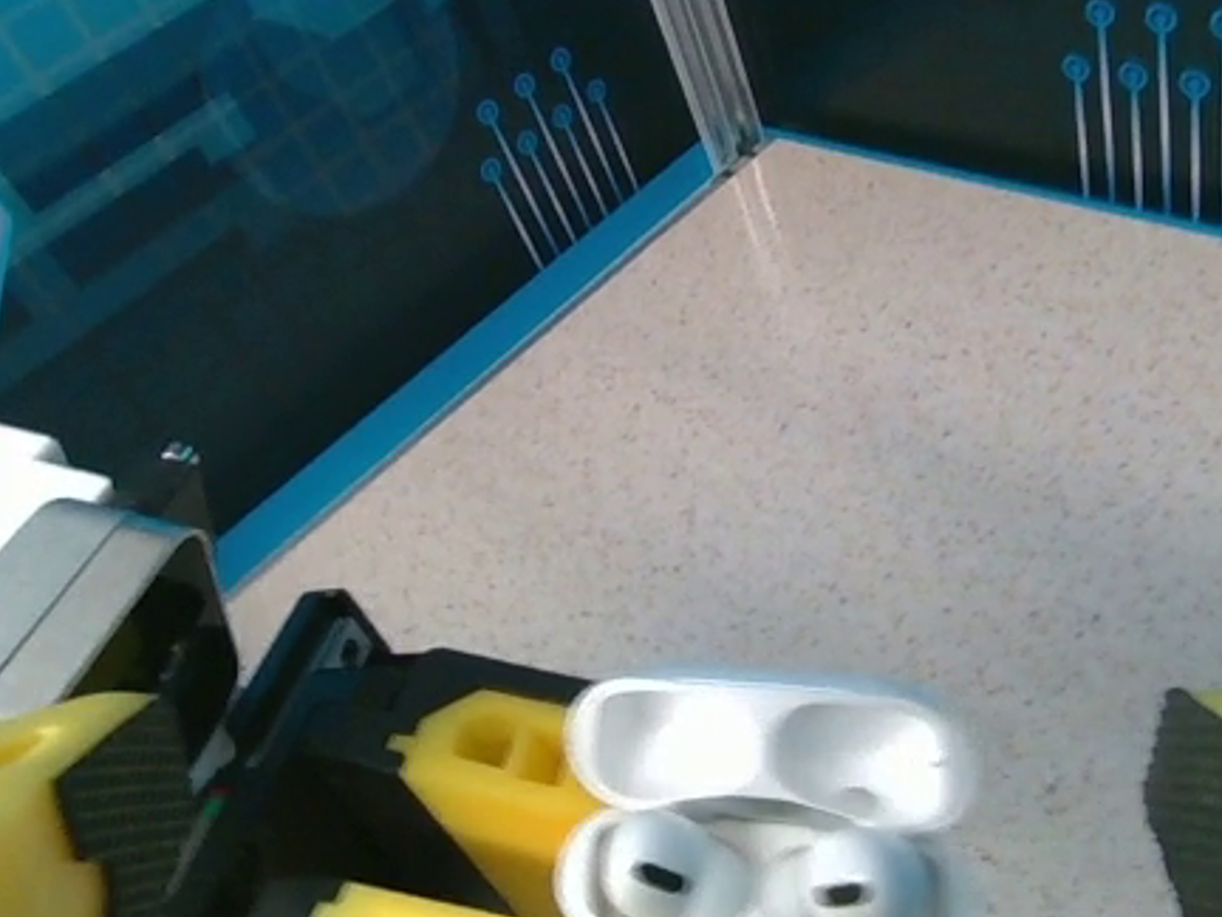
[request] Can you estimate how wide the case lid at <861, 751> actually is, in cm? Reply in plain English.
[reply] The case lid at <861, 751> measures 1.8 cm across.
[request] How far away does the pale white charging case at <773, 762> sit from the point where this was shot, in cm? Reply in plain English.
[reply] The depth of the pale white charging case at <773, 762> is 15.9 cm.
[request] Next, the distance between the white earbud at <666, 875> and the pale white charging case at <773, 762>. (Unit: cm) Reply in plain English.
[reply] The actual distance between the white earbud at <666, 875> and the pale white charging case at <773, 762> is close to 2.2 cm.
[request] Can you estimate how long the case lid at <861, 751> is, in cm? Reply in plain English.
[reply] The maximum extent of the case lid at <861, 751> is roughly 6.0 cm.
